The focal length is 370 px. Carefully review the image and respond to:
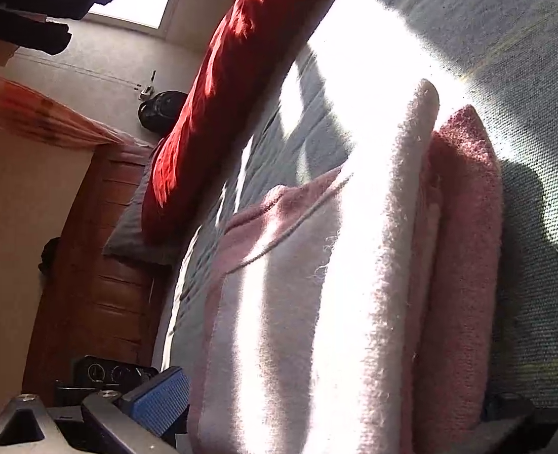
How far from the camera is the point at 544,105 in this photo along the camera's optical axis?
0.400 feet

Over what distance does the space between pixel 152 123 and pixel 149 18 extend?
1.077 meters

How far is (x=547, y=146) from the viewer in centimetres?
11.7

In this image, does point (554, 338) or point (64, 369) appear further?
point (64, 369)

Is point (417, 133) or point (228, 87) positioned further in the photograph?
point (228, 87)

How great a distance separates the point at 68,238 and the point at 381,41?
1.682 m

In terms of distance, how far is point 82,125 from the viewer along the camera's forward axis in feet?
5.861

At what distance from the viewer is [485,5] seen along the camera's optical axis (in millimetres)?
170

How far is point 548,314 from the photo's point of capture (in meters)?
0.099

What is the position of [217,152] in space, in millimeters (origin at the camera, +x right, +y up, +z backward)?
(-159, 194, -961)

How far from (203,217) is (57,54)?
6.870 feet

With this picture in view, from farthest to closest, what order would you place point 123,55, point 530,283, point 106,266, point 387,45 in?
1. point 123,55
2. point 106,266
3. point 387,45
4. point 530,283

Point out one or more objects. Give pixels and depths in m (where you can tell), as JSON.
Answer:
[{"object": "sweater", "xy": [347, 292]}, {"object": "wooden cabinet", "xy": [94, 281], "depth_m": 1.510}]

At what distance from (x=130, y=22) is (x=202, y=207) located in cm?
222.3

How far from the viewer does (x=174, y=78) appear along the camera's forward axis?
241.6 centimetres

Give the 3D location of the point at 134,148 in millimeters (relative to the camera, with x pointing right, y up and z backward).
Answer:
(-779, 443, -1916)

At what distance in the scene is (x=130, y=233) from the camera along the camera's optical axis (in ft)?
5.084

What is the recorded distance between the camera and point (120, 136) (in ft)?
6.325
